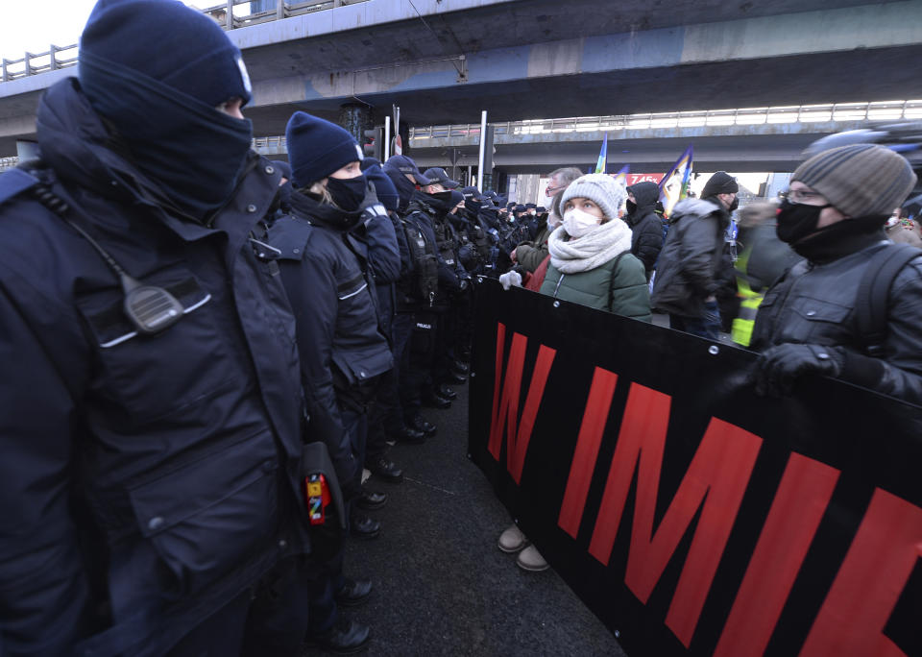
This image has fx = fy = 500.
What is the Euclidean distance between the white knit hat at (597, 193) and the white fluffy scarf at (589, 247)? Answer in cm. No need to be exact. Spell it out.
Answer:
twenty-three centimetres
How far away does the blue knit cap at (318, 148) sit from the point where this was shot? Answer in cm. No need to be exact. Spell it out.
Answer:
one hundred sixty centimetres
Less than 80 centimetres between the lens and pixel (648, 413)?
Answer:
no
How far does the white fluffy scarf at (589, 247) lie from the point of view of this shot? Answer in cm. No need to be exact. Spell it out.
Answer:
one hundred ninety-nine centimetres
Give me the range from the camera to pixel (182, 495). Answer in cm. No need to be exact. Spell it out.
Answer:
ninety-two centimetres
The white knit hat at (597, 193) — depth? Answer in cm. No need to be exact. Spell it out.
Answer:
two hundred three centimetres
